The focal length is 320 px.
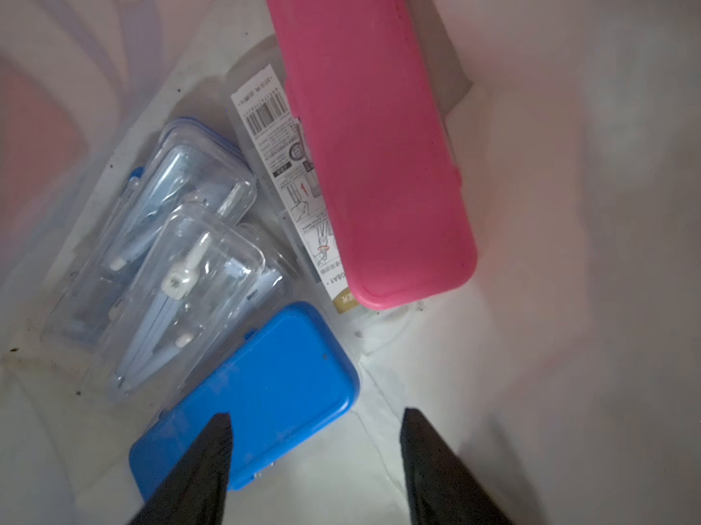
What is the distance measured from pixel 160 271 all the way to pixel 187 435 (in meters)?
0.080

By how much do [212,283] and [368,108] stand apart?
0.105m

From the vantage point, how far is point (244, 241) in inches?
6.02

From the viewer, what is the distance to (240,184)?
15.2 cm

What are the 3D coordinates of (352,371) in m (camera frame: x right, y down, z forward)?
(0.000, 0.045, 0.145)

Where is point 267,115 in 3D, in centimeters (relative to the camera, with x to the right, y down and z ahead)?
(-3.9, -6.4, 14.5)

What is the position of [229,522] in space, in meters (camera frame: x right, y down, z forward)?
(-0.073, 0.145, 0.188)

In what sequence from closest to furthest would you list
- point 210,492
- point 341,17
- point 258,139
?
1. point 210,492
2. point 341,17
3. point 258,139

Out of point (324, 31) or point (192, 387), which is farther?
point (192, 387)

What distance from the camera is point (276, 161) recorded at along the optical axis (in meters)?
0.146

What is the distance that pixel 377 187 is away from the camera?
0.401 ft

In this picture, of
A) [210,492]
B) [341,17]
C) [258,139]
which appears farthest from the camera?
[258,139]

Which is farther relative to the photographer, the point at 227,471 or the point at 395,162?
the point at 395,162

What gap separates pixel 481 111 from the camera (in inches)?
5.93

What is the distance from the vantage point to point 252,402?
0.148 meters

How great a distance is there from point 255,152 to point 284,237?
0.041m

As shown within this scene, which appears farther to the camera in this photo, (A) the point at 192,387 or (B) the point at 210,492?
(A) the point at 192,387

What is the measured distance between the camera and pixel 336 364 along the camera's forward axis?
0.462 ft

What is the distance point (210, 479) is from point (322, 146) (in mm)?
104

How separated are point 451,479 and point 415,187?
0.272 feet

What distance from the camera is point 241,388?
0.149 m

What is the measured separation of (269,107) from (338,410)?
131mm

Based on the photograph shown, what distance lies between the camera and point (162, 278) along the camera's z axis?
154mm
